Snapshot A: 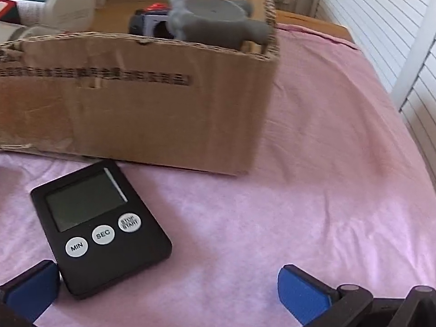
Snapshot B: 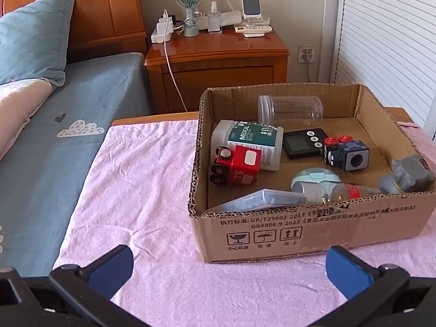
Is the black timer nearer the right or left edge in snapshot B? Right
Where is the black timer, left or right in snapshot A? Left
